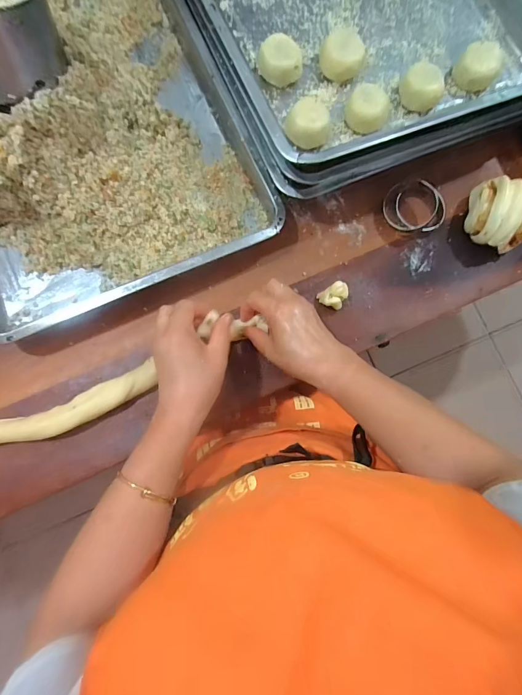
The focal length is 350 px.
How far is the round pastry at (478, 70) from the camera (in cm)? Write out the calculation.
Endpoints: (453, 67), (503, 67)
Actual size ~ 6.3 cm
Size in the image = 503 - 453 = 50 px
Depth = focal length * actual size / size in the image = 350 * 6.3 / 50 = 44.1 cm
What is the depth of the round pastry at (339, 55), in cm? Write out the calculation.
Endpoints: (342, 26), (342, 83)
Actual size ~ 7.0 cm
Size in the image = 83 - 26 = 57 px
Depth = focal length * actual size / size in the image = 350 * 7.0 / 57 = 43.0 cm
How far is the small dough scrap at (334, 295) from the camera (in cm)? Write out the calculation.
Endpoints: (318, 303), (346, 284)
Actual size ~ 4.4 cm
Size in the image = sqrt((346 - 318)**2 + (303 - 284)**2) = 34 px
Depth = focal length * actual size / size in the image = 350 * 4.4 / 34 = 45.3 cm
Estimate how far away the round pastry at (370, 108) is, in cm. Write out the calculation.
Endpoints: (366, 82), (366, 134)
Actual size ~ 6.2 cm
Size in the image = 134 - 82 = 52 px
Depth = focal length * actual size / size in the image = 350 * 6.2 / 52 = 41.7 cm
